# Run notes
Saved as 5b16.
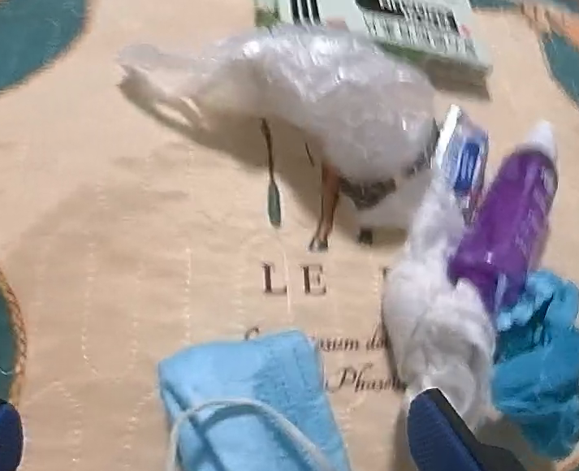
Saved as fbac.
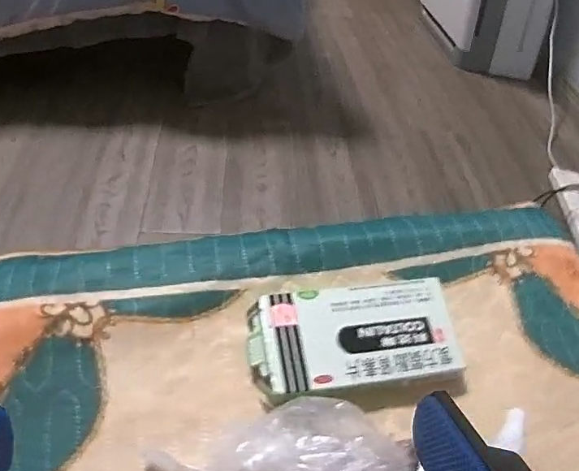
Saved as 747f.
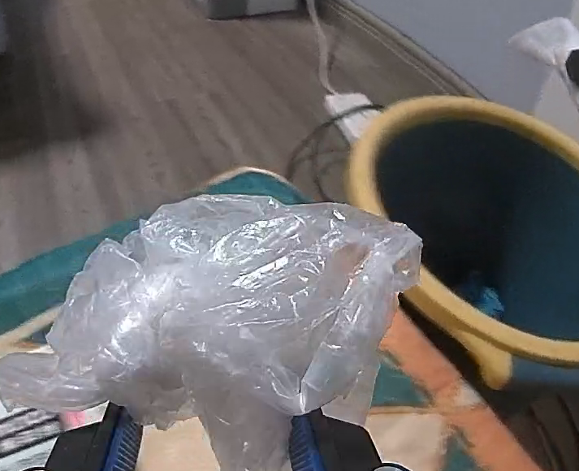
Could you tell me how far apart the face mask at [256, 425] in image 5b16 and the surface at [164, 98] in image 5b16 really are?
I'd say 0.158 meters.
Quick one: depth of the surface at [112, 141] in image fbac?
The camera is 0.843 meters from the surface at [112, 141] in image fbac.
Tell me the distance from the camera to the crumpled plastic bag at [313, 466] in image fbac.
Around 0.220 meters.
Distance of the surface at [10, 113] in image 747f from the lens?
The depth is 0.786 meters.
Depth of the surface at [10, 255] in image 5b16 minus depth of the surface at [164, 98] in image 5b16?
About -0.053 meters.
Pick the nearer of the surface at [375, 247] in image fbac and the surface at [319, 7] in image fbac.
That would be the surface at [375, 247] in image fbac.
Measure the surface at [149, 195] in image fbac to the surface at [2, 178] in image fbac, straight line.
Just about 0.277 meters.
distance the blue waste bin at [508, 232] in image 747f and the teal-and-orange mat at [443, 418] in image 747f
The distance is about 0.294 meters.
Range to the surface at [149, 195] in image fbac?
0.752 meters.
